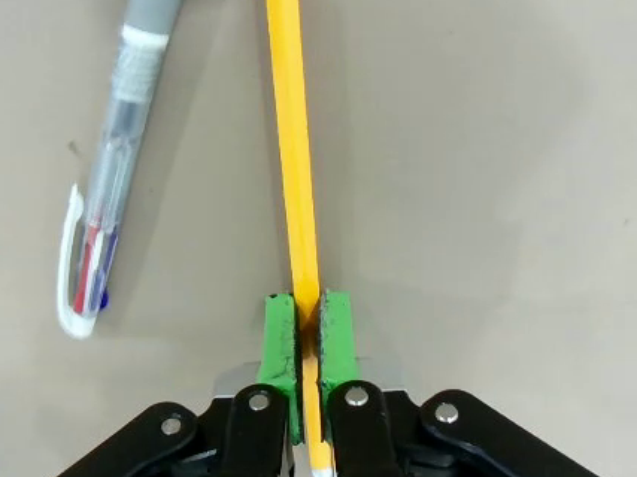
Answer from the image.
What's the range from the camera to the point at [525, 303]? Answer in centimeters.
16.8 cm.
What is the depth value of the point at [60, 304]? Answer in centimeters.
14.7 cm.
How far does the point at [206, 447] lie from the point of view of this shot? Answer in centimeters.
9.5 cm.
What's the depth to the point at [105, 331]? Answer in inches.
6.3 in.
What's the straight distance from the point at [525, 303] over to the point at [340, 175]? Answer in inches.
3.1 in.
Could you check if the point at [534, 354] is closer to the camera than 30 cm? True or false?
True.
